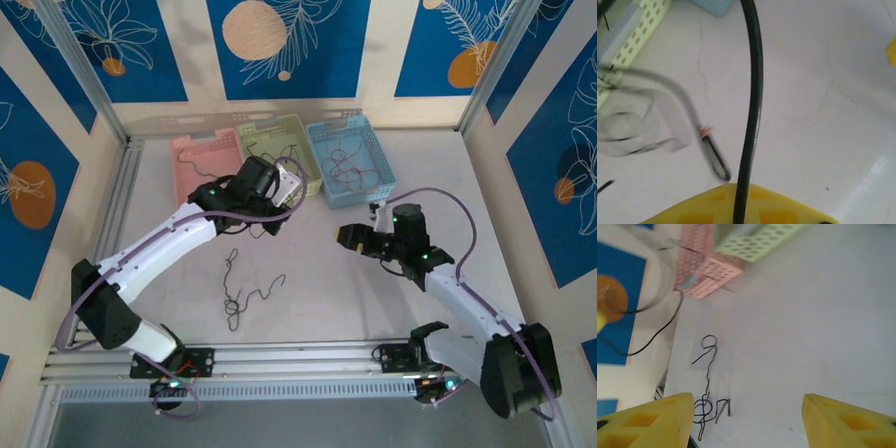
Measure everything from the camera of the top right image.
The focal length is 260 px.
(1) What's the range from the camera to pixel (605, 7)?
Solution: About 0.32 metres.
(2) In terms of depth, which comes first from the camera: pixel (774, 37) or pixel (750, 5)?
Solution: Pixel (750, 5).
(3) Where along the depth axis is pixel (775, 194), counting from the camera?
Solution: About 0.08 metres.
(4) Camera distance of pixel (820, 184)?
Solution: About 0.31 metres.
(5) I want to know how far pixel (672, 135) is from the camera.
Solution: About 0.30 metres.
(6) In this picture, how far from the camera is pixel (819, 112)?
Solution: About 0.32 metres.
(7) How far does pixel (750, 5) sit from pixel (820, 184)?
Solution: About 0.28 metres.
